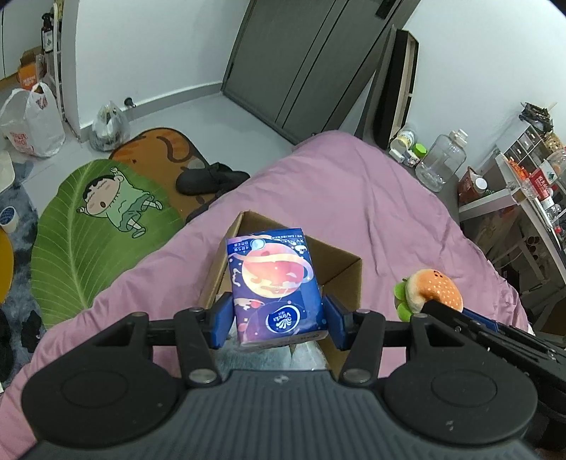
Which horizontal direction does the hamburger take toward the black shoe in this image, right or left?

left

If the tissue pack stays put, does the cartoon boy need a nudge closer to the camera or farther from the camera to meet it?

closer

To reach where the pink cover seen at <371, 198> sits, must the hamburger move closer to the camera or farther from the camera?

farther

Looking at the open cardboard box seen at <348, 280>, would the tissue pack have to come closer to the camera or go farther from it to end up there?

farther

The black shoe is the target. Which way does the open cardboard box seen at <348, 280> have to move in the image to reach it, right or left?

left

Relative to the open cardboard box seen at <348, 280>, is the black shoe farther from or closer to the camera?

farther

